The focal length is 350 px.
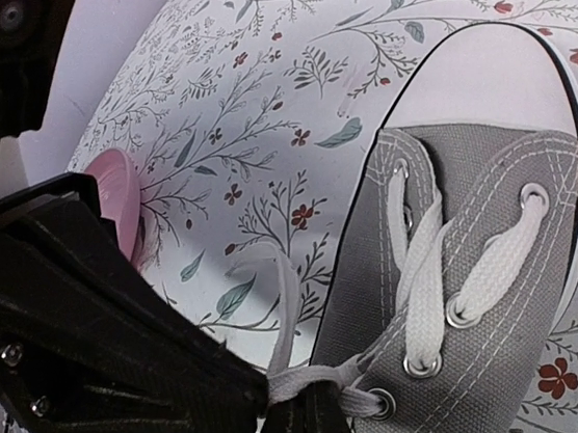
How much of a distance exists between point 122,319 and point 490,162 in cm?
9.9

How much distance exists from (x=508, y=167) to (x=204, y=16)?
428 mm

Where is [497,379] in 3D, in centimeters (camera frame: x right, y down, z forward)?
(4.7, 3.8, 6.5)

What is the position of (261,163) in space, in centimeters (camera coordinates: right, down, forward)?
(-1.7, -3.2, 21.2)

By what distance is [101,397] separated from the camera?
7.6cm

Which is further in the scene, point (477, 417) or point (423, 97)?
point (423, 97)

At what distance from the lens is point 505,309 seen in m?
0.068

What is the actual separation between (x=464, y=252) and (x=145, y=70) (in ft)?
1.606

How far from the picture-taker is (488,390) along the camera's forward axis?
6.5 cm

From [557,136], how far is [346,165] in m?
0.107

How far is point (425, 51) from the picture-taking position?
16.7 centimetres

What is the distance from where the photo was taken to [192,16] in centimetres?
42.1

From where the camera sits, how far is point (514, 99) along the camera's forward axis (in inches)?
3.48

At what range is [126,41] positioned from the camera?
0.588 meters

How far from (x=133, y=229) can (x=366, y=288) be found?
201 millimetres

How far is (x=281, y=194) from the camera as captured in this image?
19.2 centimetres

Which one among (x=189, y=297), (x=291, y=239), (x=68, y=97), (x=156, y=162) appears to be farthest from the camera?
(x=68, y=97)

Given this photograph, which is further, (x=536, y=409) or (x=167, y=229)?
(x=167, y=229)

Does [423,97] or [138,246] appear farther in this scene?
[138,246]

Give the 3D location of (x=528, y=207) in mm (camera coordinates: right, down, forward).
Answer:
(58, -2, 72)

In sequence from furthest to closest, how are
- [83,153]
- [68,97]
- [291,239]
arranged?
[68,97] → [83,153] → [291,239]

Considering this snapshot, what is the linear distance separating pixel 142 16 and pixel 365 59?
61.8 centimetres

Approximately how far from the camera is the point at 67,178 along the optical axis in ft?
0.386
